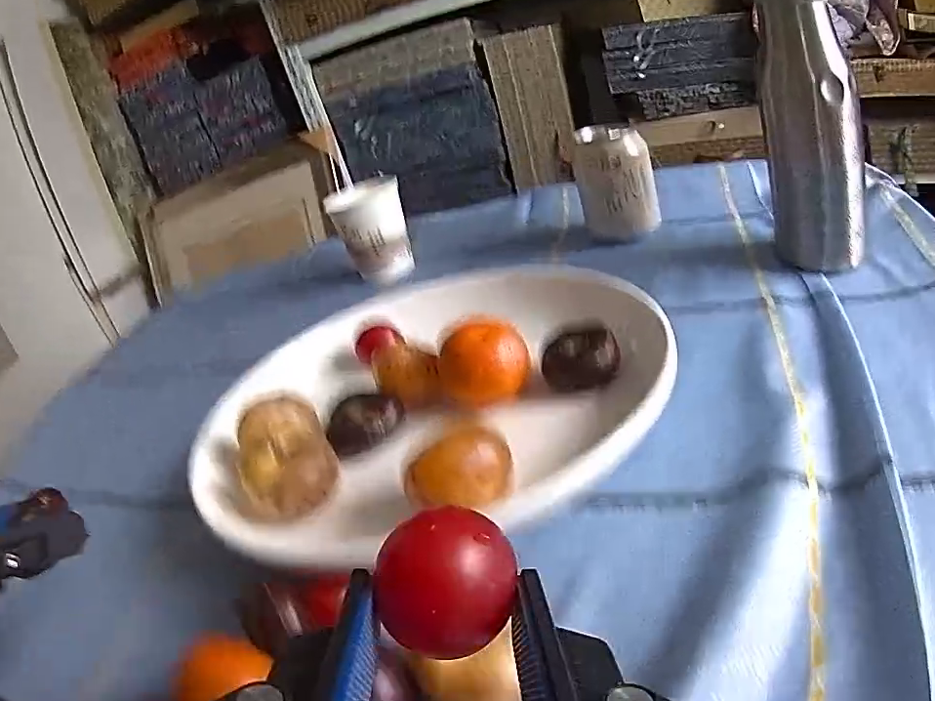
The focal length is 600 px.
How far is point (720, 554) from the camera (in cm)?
20.6
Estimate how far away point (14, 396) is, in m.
1.200
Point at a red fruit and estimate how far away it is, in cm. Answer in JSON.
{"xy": [445, 574], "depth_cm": 10.7}
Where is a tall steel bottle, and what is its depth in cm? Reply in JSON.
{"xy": [809, 99], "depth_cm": 27.8}
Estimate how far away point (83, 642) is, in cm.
27.0
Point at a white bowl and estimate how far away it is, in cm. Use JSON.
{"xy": [570, 442], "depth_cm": 27.1}
